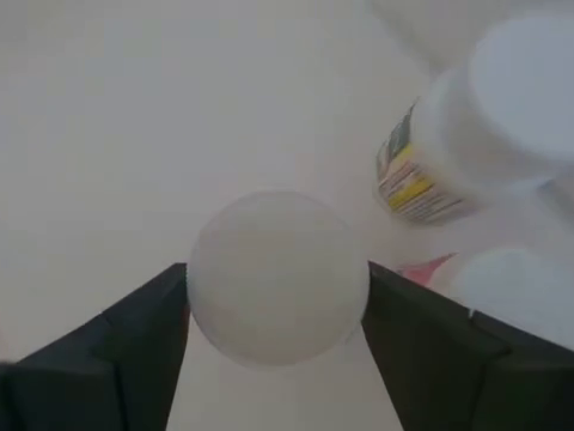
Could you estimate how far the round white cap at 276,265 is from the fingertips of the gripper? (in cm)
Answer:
2.0
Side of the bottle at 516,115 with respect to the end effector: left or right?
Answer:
right
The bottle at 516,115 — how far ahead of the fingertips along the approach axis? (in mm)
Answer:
12
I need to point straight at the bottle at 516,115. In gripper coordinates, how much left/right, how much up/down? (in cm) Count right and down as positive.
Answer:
[6.5, -4.4]
